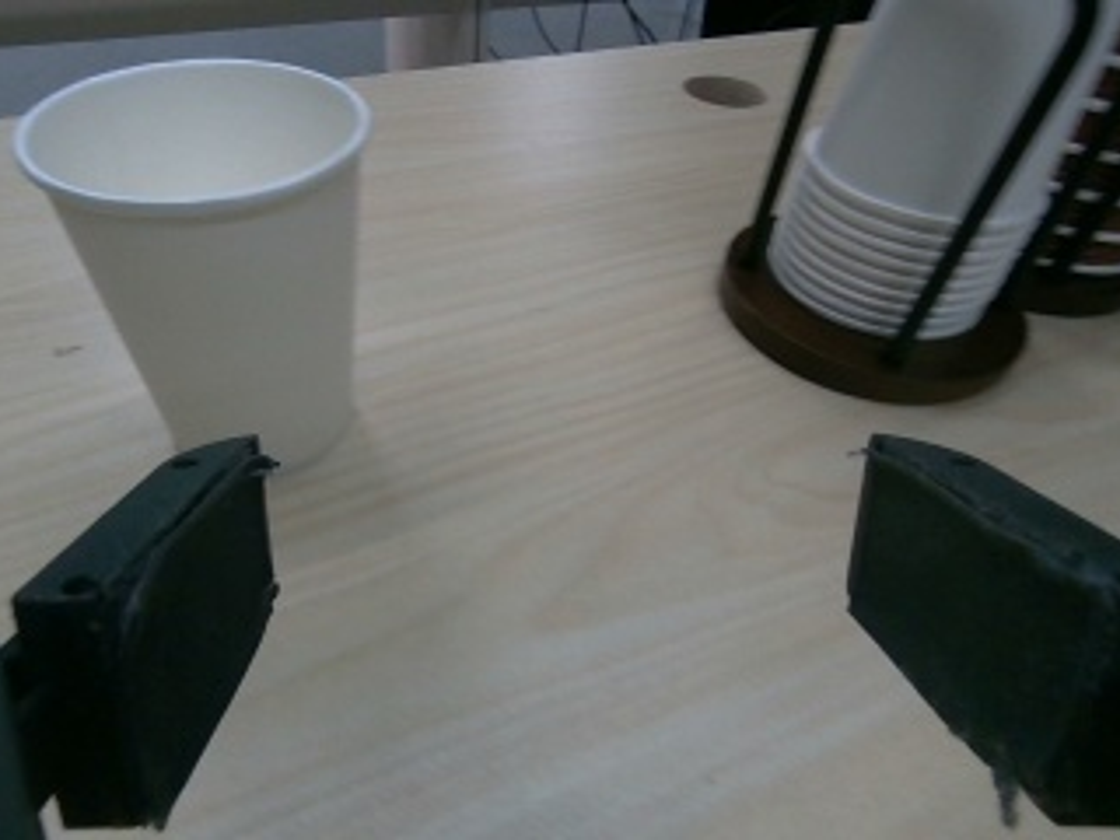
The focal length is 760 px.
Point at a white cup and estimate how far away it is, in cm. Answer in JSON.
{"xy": [187, 159], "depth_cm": 20.2}
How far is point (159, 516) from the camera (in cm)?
7.5
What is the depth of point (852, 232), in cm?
24.0
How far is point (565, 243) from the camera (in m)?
0.309
